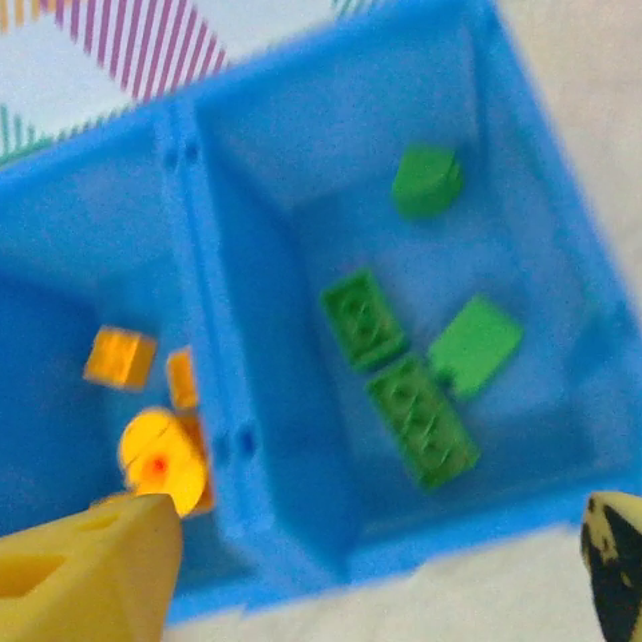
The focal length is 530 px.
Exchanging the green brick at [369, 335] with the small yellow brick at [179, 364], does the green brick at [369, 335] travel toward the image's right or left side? Left
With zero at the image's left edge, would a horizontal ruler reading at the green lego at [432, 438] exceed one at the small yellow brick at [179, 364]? Yes
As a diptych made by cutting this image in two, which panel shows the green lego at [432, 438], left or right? Right
